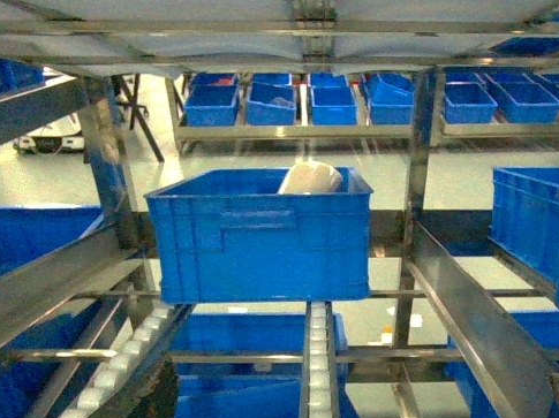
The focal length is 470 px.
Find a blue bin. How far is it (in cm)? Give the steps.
Pixel: (238, 241)
Endpoints: (157, 237), (367, 232)
Size in pixels = sqrt((367 - 157)**2 + (237 - 232)**2) = 210 px
Real size ~ 29.6 cm
Depth = focal length * real size / size in pixels = 470 * 29.6 / 210 = 66.2 cm
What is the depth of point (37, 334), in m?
0.717
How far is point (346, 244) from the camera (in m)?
0.669
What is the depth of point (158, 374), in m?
0.089
